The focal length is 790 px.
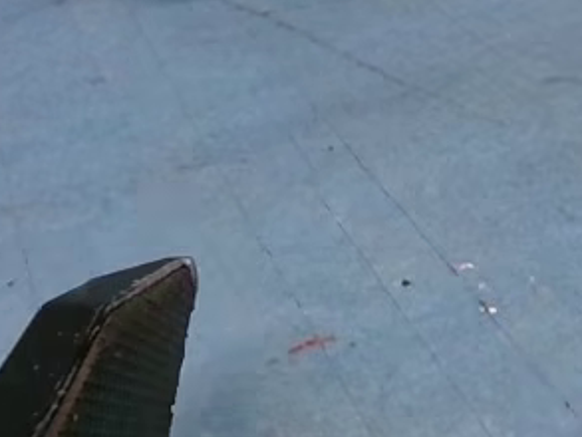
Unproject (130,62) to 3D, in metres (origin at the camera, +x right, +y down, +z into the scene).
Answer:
(-0.039, -0.038, 0.197)

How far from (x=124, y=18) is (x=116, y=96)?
3.9cm

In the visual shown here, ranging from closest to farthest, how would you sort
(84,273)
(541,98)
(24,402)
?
(24,402) → (84,273) → (541,98)

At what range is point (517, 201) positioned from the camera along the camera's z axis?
0.461 feet

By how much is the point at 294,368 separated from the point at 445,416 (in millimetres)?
24

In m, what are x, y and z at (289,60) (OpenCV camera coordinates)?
(0.000, -0.038, 0.189)

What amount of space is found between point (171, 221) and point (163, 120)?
0.035m

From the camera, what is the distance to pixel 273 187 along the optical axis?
0.503 feet

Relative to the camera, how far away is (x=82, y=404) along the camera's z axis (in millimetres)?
72

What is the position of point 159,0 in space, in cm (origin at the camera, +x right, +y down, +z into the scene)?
(-3.6, -6.0, 22.1)

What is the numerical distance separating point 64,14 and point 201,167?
87mm

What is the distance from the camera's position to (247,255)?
5.52 inches

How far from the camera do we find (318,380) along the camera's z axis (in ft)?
0.386

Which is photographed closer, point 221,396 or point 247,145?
point 221,396

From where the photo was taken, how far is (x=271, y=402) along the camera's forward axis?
11.6 centimetres

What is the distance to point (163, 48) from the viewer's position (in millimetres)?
200

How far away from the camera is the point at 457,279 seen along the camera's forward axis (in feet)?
0.421

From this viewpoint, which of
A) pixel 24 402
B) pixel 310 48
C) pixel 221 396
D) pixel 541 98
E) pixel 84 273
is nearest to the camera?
pixel 24 402

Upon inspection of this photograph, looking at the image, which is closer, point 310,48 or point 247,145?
point 247,145

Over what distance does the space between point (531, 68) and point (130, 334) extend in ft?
0.402

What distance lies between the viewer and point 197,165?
162mm

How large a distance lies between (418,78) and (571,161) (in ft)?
0.144
